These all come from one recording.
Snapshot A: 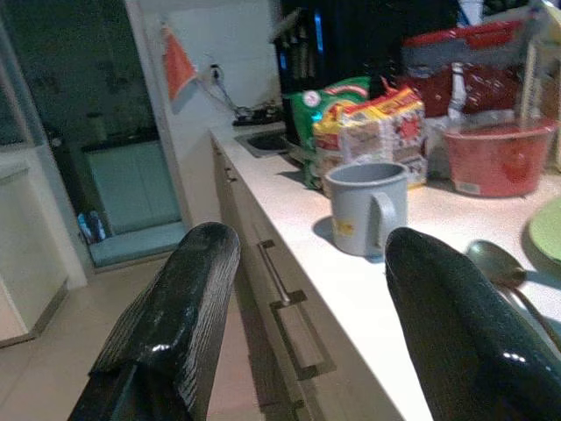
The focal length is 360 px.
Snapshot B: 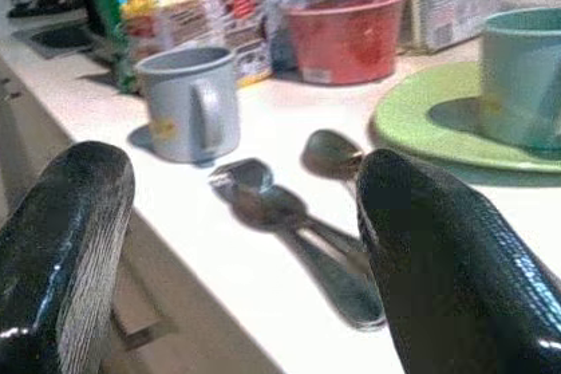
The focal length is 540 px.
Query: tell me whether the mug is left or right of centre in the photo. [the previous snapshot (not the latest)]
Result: right
